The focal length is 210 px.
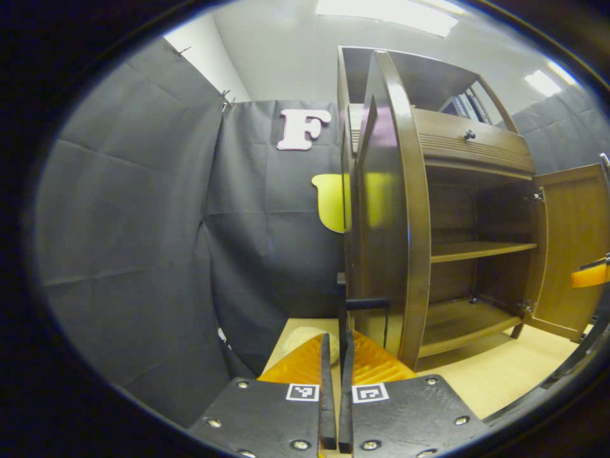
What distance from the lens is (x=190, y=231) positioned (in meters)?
0.862

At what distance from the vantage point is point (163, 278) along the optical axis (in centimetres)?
70.1

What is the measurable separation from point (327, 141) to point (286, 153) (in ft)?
0.799

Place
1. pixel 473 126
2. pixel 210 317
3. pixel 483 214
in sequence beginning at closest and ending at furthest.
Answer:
pixel 473 126, pixel 483 214, pixel 210 317

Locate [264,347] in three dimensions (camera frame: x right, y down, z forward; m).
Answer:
(-0.264, 0.765, 0.973)

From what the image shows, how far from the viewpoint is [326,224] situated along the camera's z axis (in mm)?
993

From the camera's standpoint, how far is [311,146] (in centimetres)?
104.4

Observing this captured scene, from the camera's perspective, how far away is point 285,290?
982mm

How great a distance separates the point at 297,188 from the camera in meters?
1.014

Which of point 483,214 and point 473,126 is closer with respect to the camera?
point 473,126

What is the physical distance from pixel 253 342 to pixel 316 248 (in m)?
0.726

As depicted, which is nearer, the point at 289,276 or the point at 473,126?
the point at 473,126

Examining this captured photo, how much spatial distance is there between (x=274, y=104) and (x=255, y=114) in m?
0.147

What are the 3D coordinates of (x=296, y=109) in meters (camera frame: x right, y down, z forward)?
(-0.083, -0.834, 1.061)

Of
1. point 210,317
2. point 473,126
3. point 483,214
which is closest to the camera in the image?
point 473,126

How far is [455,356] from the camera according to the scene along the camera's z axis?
35.1 centimetres

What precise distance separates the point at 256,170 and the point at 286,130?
0.325 meters

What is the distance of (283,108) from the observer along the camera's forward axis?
1.061m

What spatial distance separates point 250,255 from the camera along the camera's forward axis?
991 mm

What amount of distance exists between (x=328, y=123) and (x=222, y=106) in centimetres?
71.4

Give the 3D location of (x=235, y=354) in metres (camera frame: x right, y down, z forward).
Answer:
(-0.459, 0.850, 0.965)

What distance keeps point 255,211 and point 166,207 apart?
1.466 ft

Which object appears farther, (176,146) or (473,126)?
(176,146)
